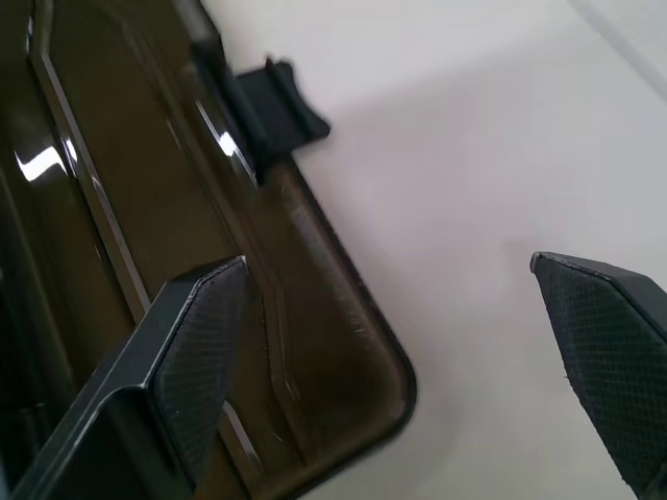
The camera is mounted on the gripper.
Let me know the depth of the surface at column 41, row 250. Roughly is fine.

5 in.

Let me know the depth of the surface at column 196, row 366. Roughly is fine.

3 in.

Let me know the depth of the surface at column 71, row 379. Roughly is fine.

4 in.

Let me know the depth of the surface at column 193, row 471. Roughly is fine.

3 in.

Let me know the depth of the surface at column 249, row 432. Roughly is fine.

4 in.

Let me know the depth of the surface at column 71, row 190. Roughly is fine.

5 in.

